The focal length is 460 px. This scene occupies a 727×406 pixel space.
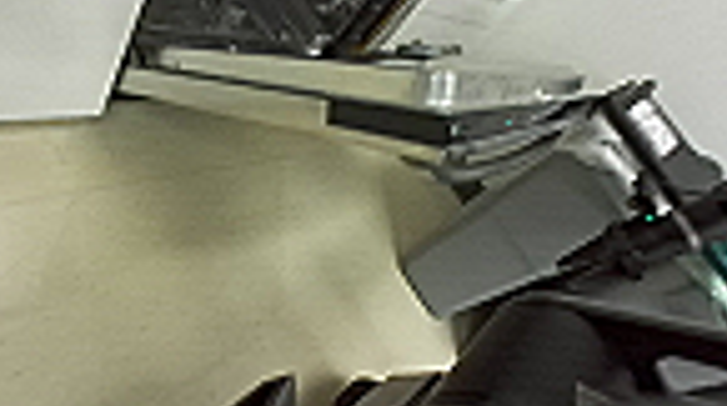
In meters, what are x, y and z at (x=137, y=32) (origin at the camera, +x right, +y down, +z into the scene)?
(-0.386, -0.292, 0.775)

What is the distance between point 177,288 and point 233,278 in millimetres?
115

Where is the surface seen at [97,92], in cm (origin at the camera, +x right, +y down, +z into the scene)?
(-43.8, -18.2, 74.6)

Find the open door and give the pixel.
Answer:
(443, 82)

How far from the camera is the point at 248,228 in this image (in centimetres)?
102.9

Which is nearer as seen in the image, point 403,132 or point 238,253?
point 403,132

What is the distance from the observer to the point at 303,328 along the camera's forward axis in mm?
973

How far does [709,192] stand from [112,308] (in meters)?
0.926

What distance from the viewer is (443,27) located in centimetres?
124.0

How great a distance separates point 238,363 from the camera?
2.801ft

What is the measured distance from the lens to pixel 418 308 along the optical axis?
1.231 m

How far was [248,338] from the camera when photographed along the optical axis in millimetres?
889

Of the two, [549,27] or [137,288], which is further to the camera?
[549,27]

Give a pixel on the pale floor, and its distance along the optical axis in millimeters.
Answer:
(127, 243), 841 millimeters

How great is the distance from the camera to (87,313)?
29.57 inches

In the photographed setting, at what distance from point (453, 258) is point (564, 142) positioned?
1.278ft

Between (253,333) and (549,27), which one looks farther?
(549,27)

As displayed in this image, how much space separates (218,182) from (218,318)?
1.052 feet

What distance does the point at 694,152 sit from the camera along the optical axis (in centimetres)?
90.6
